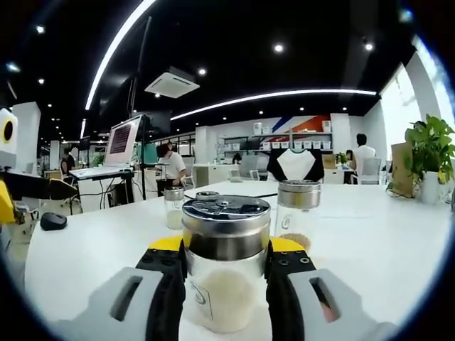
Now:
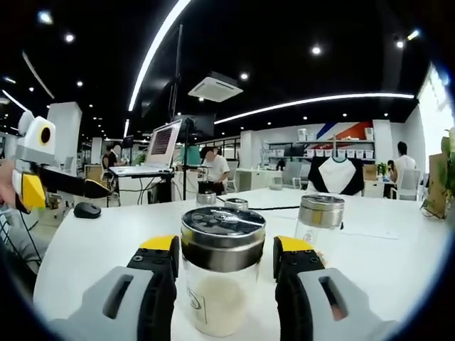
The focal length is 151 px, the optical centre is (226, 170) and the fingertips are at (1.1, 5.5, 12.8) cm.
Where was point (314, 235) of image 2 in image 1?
[293, 219]
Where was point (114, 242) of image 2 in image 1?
[87, 253]
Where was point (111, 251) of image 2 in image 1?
[86, 262]
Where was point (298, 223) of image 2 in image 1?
[278, 207]
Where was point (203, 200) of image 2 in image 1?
[171, 196]
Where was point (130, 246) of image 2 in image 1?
[105, 255]
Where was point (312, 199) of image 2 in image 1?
[289, 183]
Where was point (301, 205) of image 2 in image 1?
[279, 190]
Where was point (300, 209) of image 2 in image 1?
[279, 193]
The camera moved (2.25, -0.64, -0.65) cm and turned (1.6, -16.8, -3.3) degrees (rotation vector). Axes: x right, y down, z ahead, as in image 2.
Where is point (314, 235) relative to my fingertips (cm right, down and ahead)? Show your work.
Match in image 1: (293, 219)
Lens distortion: too large to triangulate
Depth by eye ≈ 12.1 cm
Right of the camera ≈ 8.9 cm
Down from the camera ≈ 6.6 cm
Offset = (right, down, depth) - fingertips = (8.9, 6.6, 12.1) - (1.1, 5.5, 12.8) = (7.8, 1.1, -0.7) cm
Would the fingertips close on that exact spot? no
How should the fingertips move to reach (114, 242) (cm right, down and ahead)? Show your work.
Match in image 1: (87, 253)
Lens distortion: too large to triangulate
Depth by eye ≈ 20.3 cm
Right of the camera ≈ -21.5 cm
Down from the camera ≈ 13.9 cm
Offset = (right, down, depth) - fingertips = (-21.5, 13.9, 20.3) - (1.1, 5.5, 12.8) = (-22.6, 8.4, 7.5) cm
Would the fingertips close on that exact spot? no
